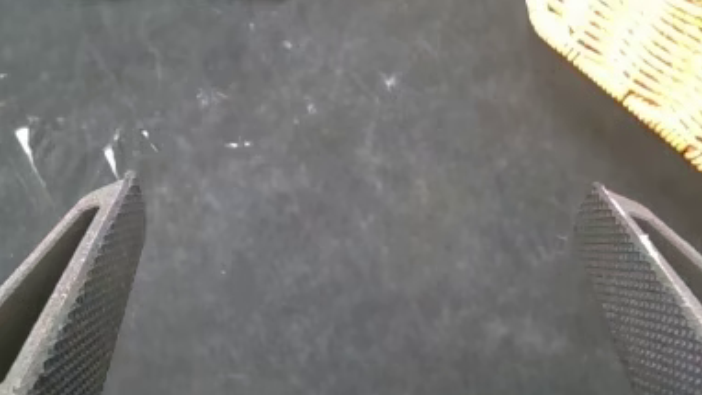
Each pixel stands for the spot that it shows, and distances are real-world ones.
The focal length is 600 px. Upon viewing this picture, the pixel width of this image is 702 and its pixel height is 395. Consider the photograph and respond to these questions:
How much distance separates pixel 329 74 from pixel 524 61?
88 mm

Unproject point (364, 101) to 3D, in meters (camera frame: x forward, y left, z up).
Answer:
(0.271, -0.006, 0.042)

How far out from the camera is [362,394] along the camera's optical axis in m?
0.212

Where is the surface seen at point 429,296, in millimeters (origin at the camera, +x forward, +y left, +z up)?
(227, -29, -38)

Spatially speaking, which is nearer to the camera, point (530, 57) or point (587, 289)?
point (587, 289)

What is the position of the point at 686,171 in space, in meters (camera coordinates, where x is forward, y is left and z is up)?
(0.243, -0.132, 0.010)

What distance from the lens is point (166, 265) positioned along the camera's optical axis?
0.238 metres

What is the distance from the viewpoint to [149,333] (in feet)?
0.740

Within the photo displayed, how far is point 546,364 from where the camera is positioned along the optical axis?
0.214m

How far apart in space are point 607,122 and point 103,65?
232mm

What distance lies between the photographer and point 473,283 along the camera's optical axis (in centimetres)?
22.9

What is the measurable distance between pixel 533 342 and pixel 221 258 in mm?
124

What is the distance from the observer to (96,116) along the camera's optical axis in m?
0.274

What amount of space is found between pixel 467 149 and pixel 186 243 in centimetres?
12.4

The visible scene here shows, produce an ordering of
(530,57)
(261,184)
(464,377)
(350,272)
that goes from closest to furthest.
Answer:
(464,377) < (350,272) < (261,184) < (530,57)

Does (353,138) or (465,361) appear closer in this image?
(465,361)

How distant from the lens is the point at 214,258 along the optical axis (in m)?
0.239

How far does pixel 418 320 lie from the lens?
223 mm

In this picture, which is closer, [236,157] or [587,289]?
[587,289]

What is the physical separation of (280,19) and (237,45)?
0.081ft

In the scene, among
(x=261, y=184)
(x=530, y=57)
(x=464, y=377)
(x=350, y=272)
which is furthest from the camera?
(x=530, y=57)

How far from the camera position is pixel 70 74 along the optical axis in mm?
286

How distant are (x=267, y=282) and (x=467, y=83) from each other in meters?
0.125
